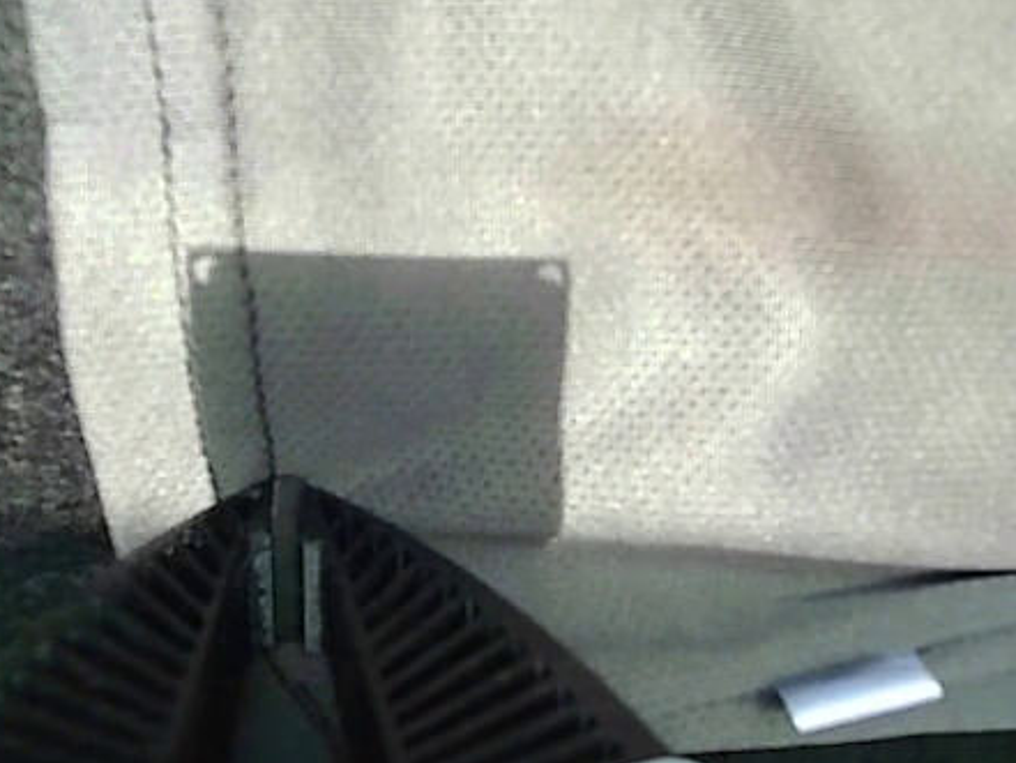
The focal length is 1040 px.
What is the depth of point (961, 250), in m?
0.124
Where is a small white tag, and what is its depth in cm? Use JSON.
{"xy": [855, 692], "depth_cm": 13.9}
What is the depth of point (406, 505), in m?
0.125
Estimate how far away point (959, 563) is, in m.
0.134
